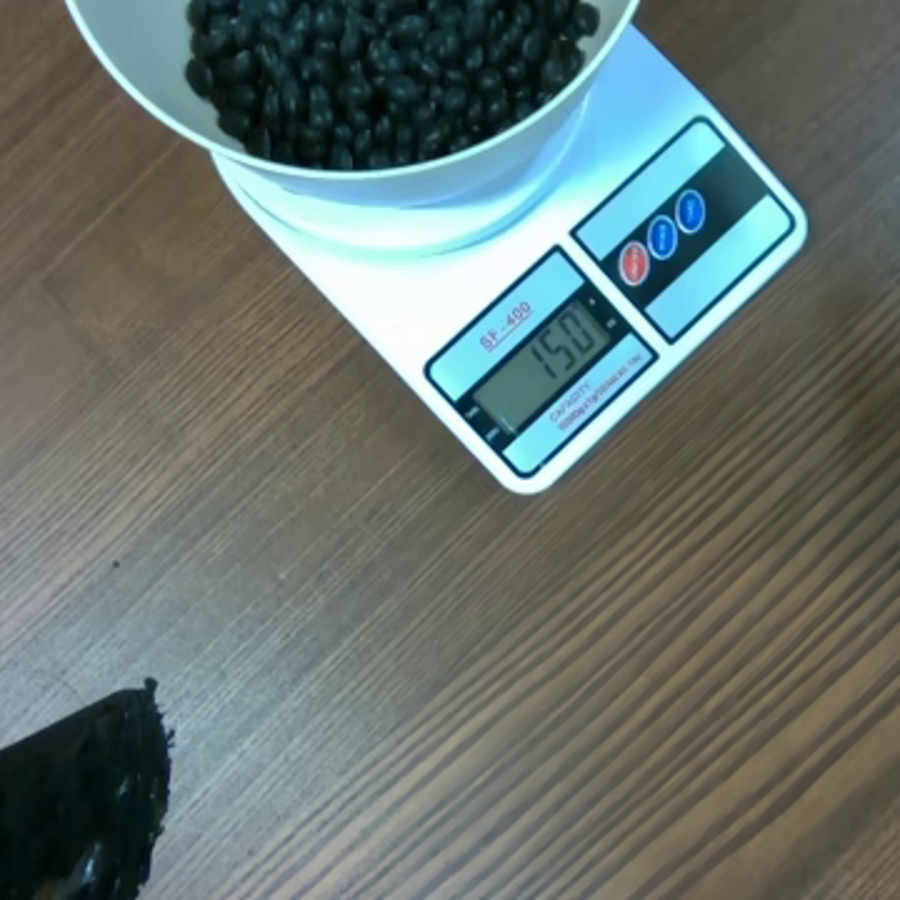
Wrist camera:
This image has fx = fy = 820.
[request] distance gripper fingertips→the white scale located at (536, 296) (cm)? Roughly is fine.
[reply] About 22cm.
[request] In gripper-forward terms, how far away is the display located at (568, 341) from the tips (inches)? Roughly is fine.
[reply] About 8in.
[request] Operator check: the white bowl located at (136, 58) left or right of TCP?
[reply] Left.
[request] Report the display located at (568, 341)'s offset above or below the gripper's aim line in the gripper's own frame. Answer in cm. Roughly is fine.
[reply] Down: 2cm.
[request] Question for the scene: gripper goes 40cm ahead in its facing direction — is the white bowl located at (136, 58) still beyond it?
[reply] No.
